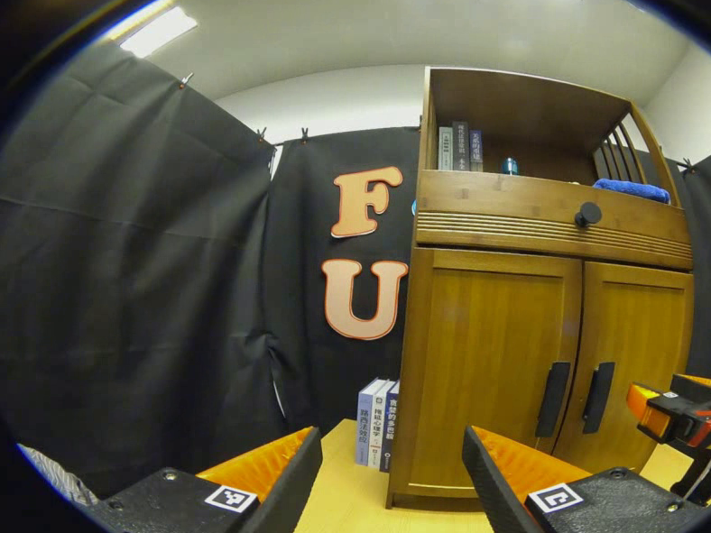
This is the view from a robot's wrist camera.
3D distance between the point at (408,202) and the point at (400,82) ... 35 inches
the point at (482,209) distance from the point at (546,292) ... 4 inches
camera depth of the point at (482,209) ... 9 inches
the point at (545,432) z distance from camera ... 7 inches
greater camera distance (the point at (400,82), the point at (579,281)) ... The point at (400,82)
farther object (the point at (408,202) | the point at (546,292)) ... The point at (408,202)
